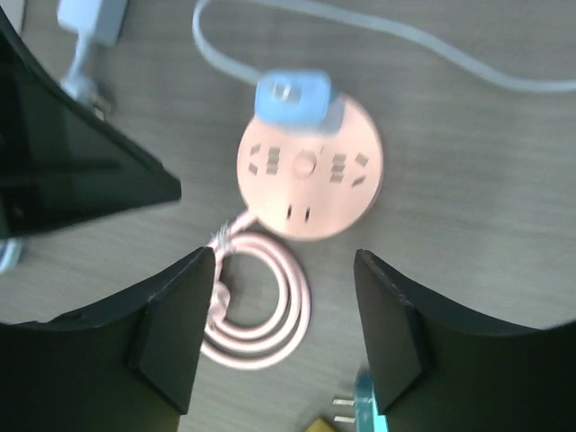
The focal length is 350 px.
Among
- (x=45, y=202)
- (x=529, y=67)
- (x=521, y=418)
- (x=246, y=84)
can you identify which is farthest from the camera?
(x=246, y=84)

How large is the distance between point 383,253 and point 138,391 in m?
0.20

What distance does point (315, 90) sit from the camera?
185 millimetres

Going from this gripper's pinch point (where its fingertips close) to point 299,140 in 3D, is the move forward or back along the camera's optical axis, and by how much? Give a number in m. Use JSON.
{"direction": "forward", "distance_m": 0.082}

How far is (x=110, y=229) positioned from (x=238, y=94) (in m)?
0.17

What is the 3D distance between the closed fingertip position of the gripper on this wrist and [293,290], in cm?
12.1

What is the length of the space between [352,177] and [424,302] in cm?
14.2

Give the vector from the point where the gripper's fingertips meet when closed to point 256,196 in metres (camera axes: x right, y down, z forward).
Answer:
(-0.020, -0.031, 0.094)

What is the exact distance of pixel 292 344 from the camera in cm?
27.0

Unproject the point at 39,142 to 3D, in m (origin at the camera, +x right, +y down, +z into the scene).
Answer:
(-0.100, -0.029, 0.139)

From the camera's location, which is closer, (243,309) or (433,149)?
(433,149)

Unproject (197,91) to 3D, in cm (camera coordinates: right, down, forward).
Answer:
(-7.5, -10.2, 28.7)

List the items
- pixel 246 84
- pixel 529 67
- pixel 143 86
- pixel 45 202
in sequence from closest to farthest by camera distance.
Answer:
pixel 45 202, pixel 529 67, pixel 246 84, pixel 143 86

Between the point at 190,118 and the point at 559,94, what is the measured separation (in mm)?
258

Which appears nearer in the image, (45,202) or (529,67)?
(45,202)

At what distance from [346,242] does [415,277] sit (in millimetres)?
53

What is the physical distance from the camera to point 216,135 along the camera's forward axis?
28.3 cm

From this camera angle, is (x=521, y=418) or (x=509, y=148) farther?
(x=509, y=148)

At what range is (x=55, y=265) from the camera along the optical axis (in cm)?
34.6

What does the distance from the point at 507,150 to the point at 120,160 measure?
22.4cm

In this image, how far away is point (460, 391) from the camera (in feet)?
0.20

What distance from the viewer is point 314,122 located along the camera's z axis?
194 mm

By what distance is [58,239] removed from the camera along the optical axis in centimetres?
34.3

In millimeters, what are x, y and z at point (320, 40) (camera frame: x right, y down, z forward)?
(23, -127, 254)

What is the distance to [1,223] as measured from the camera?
0.434ft

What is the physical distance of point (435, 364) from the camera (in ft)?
0.23

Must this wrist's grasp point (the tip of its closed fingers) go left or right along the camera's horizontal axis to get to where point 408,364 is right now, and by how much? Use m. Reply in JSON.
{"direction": "right", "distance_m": 0.031}
